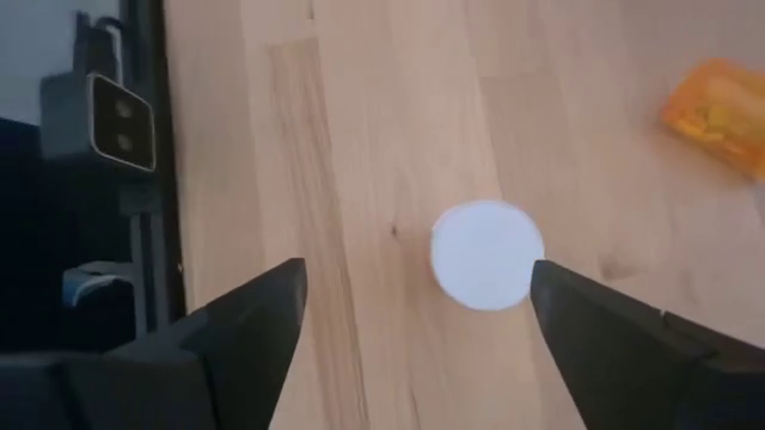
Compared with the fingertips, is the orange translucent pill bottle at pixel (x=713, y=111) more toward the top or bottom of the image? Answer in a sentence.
The orange translucent pill bottle at pixel (x=713, y=111) is nearer the top of the image than the fingertips.

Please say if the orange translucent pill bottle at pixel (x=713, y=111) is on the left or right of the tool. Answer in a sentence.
From the hand's current position, the orange translucent pill bottle at pixel (x=713, y=111) is to the right.

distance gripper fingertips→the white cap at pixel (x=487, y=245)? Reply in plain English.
Straight-line range from the fingertips to the white cap at pixel (x=487, y=245): 55 mm.

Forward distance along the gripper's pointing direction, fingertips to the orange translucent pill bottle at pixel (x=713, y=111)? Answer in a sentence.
Projected onto the approach axis, the distance from the fingertips to the orange translucent pill bottle at pixel (x=713, y=111) comes to 107 mm.

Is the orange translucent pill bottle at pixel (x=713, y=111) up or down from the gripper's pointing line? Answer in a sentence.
In the gripper frame, the vertical direction toward the orange translucent pill bottle at pixel (x=713, y=111) is up.

